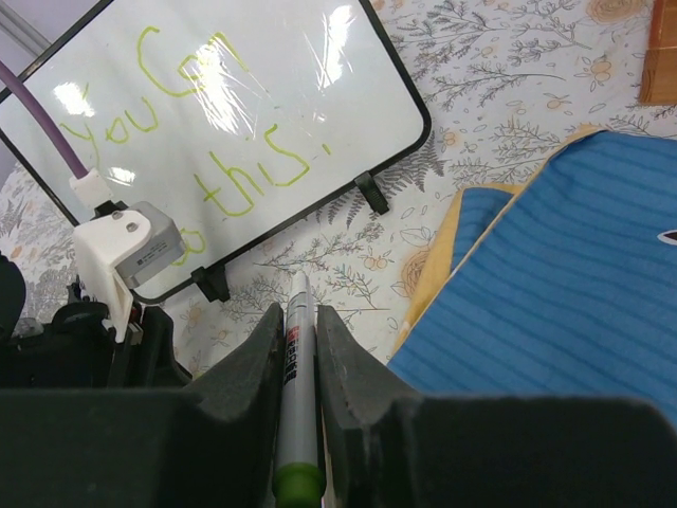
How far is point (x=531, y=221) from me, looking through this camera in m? 0.293 meters
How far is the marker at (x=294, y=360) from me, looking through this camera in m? 0.113 meters
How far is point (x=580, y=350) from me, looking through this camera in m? 0.256 meters
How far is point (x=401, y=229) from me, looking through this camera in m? 0.360 meters
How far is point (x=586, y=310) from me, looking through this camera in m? 0.262 meters
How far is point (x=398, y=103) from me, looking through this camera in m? 0.333 meters
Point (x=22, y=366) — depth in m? 0.220 meters
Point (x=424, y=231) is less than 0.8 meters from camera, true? yes
